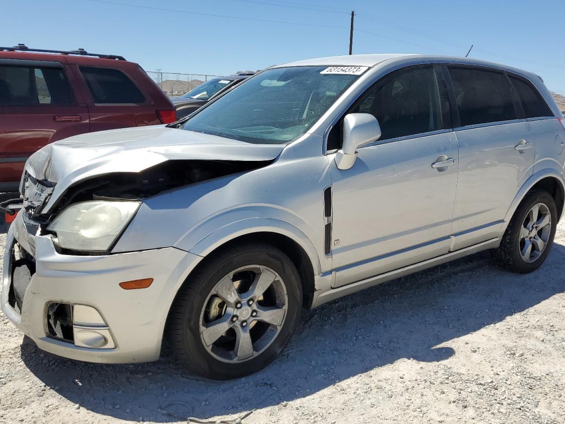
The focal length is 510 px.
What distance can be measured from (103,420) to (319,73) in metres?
2.51

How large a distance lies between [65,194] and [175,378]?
1156 millimetres

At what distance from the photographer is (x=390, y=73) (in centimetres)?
339

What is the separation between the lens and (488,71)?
160 inches

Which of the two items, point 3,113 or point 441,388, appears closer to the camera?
point 441,388

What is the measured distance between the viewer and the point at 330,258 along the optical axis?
304 centimetres

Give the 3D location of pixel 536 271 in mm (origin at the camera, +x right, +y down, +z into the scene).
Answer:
(2311, 539, 4564)

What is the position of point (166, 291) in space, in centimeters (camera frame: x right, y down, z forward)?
(-56, 39, 248)

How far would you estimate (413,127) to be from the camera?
3.46 meters

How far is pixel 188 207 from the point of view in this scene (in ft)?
8.28

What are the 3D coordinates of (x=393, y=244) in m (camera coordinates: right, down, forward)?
(0.73, 0.21, 3.34)

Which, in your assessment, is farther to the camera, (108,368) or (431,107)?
(431,107)

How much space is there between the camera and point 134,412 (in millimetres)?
2568

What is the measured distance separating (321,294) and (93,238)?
1376mm

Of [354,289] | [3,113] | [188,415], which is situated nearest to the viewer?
[188,415]

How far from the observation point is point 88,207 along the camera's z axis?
253cm

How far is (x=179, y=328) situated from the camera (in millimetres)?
2571

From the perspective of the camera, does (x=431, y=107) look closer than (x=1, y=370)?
No

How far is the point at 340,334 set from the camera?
3368mm

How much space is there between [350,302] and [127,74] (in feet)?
14.1

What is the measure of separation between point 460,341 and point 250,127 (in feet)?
6.44

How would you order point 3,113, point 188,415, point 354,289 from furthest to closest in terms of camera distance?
point 3,113, point 354,289, point 188,415

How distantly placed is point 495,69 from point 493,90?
0.20 metres
